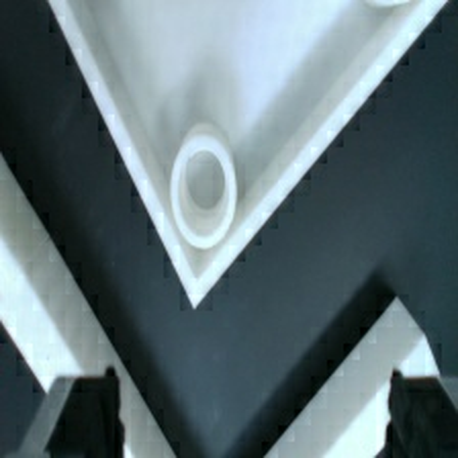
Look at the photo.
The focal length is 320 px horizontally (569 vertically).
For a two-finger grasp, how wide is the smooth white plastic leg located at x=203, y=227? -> 32 mm
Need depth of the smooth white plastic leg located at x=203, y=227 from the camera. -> 169 mm
